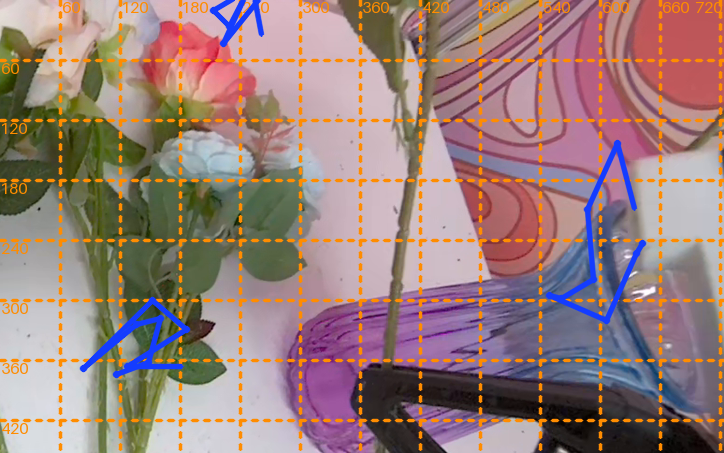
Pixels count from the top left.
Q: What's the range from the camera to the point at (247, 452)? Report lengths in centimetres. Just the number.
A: 40.7
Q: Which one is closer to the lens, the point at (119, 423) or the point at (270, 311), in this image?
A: point at (119, 423)
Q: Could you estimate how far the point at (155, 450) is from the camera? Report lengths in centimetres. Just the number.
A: 35.3
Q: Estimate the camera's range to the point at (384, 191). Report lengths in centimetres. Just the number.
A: 65.8
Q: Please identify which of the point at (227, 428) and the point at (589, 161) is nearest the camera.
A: point at (227, 428)
